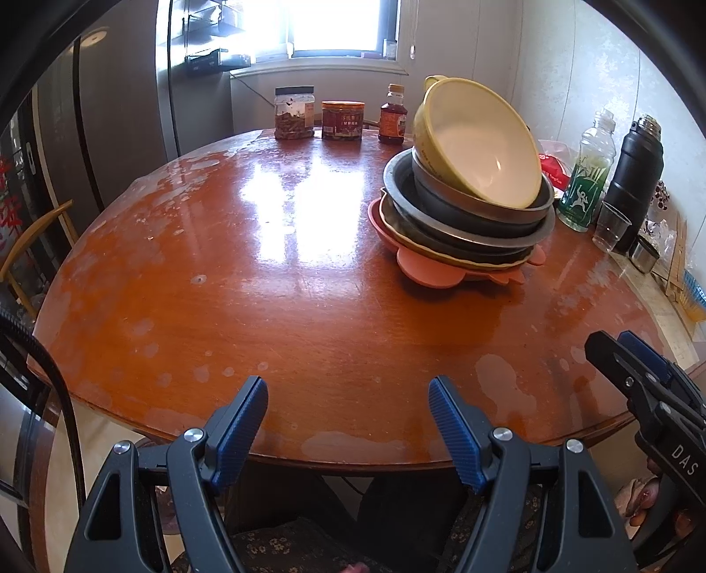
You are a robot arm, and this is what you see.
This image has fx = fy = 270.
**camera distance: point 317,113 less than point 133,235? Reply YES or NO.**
NO.

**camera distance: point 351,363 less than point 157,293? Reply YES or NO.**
YES.

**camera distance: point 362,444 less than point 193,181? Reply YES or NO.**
YES.

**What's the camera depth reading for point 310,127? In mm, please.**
543

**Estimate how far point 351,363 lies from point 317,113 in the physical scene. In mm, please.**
1447

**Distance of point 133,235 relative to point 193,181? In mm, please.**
160

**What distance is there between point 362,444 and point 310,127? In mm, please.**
664

